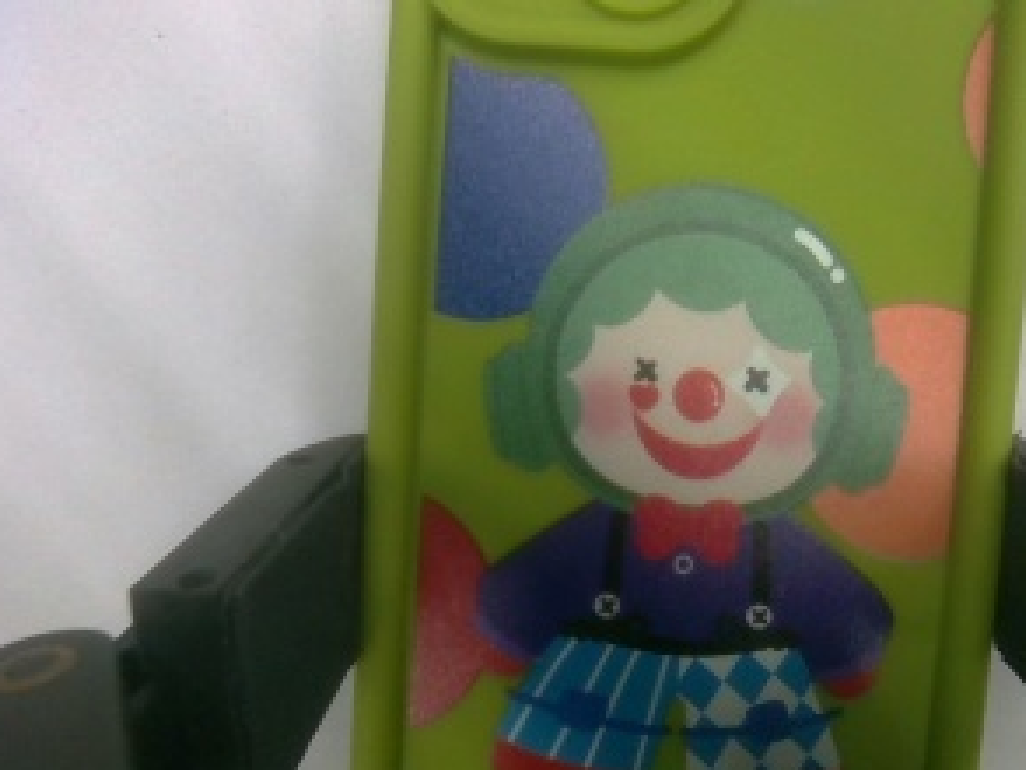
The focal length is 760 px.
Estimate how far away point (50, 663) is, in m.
0.056
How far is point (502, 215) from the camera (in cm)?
8.0
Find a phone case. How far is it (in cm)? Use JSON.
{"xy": [712, 183], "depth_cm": 7.9}
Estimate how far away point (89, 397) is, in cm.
10.3
